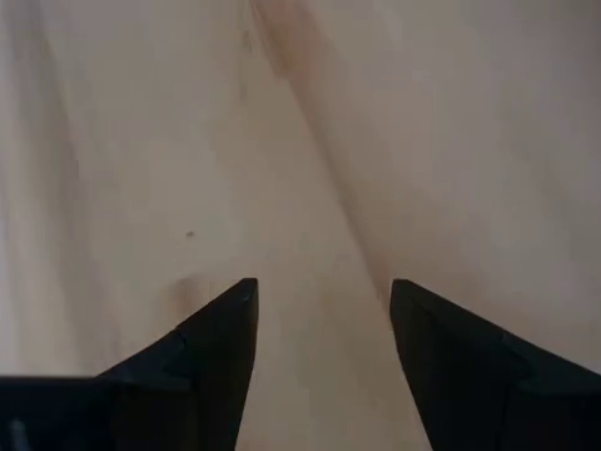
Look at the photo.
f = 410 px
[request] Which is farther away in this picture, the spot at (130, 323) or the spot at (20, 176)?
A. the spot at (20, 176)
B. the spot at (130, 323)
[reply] A
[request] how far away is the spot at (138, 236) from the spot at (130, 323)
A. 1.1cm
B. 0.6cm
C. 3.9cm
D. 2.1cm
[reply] C
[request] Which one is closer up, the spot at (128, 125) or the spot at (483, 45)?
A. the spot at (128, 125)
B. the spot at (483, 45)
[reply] B
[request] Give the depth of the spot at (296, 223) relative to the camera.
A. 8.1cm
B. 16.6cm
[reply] B
